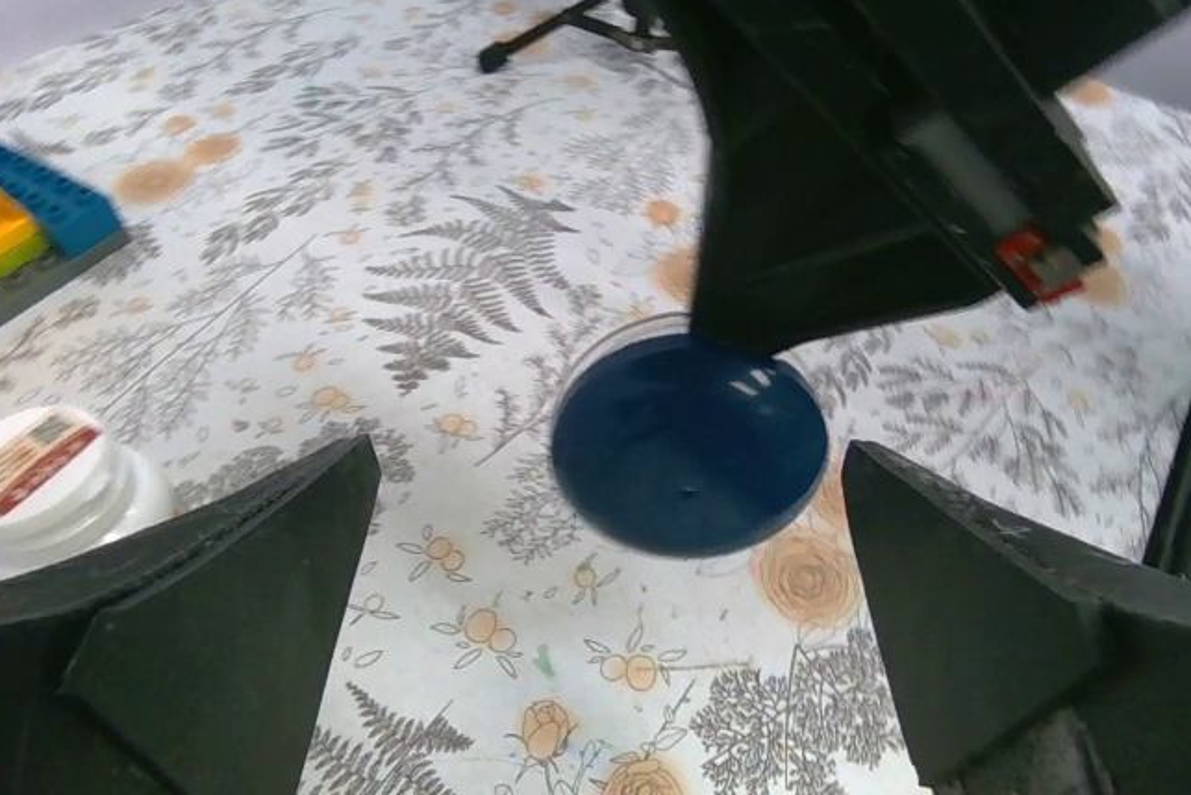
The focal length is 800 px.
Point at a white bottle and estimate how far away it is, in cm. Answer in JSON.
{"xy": [54, 490], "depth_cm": 20.4}
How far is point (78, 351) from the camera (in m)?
0.369
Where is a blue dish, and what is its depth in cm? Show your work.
Location: (691, 441)
Opposite edges: (560, 411), (816, 486)
Span in pixels = √((816 − 560)² + (486 − 411)²) = 267 px
True span ≈ 6.8 cm
Depth = focal length × true span / span in pixels = 800 × 6.8 / 267 = 20.4 cm
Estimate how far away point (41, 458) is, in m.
0.209
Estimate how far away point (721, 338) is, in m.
0.193
